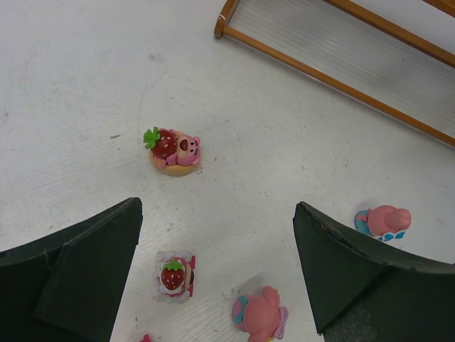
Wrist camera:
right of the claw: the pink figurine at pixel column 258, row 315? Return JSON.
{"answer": true}

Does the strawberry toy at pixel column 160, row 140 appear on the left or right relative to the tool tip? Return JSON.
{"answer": "left"}

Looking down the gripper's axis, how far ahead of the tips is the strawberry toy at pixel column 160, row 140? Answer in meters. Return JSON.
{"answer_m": 0.135}

